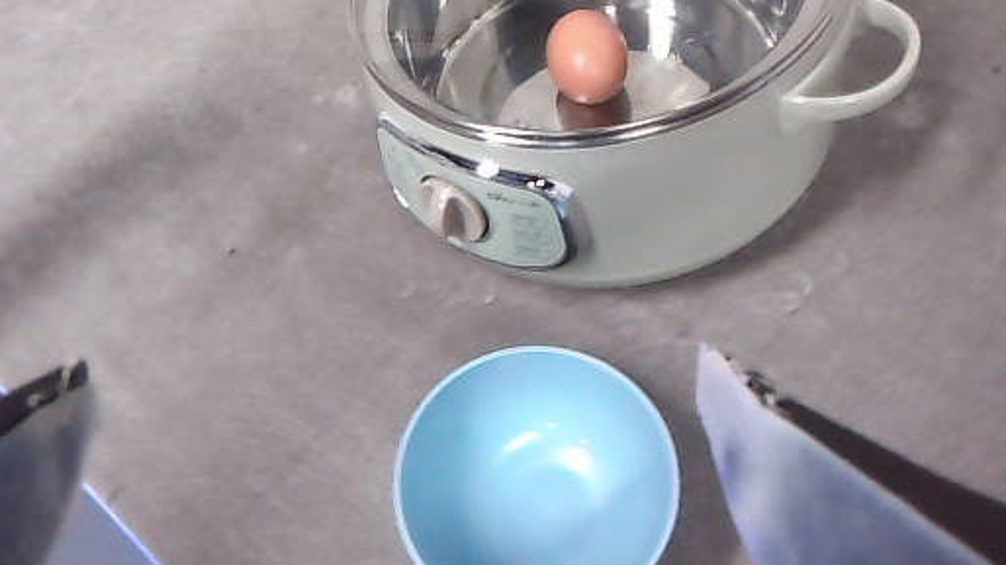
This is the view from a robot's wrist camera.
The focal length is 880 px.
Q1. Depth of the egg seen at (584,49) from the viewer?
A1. 46.4 cm.

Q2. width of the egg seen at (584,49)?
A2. 4.2 cm.

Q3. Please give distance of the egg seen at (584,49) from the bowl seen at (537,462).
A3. 21.2 cm.

